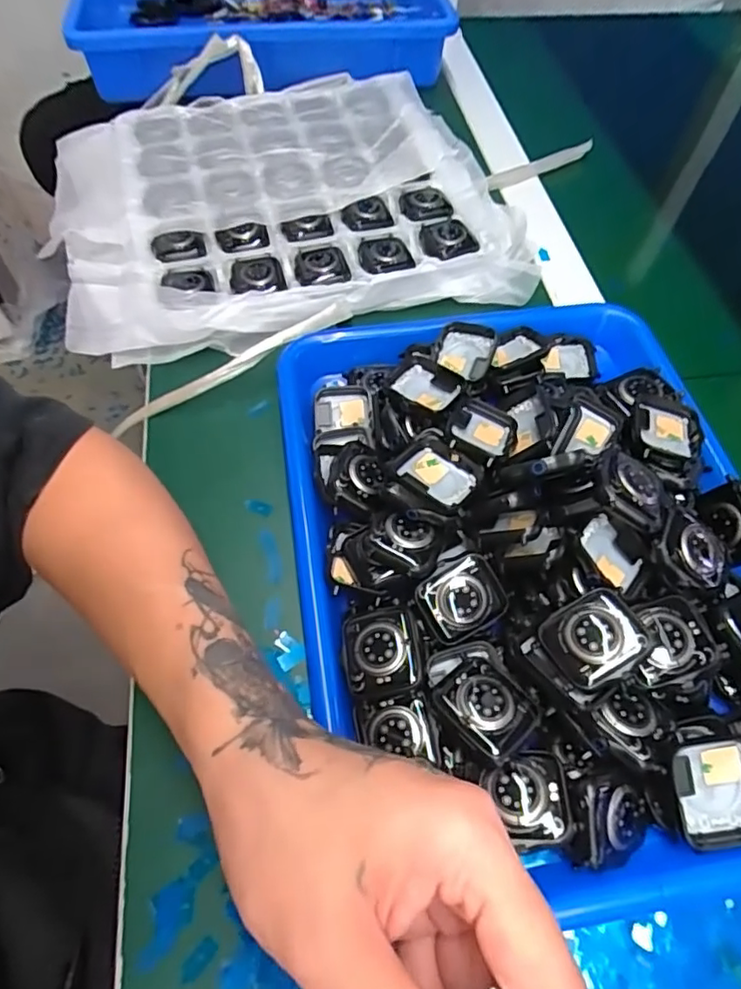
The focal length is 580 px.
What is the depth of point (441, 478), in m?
0.302
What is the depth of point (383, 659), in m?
0.272
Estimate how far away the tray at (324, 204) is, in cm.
48.9
